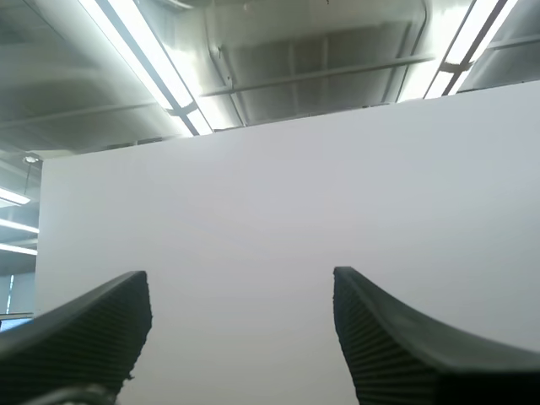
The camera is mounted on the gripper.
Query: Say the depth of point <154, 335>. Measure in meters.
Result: 0.544 m
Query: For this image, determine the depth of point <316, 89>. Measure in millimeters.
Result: 2542 mm
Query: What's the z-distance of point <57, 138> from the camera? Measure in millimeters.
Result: 2878 mm
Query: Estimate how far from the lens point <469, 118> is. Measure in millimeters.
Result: 574 mm
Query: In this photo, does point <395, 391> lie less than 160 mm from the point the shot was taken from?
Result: Yes
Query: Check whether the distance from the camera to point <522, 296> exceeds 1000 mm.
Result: No
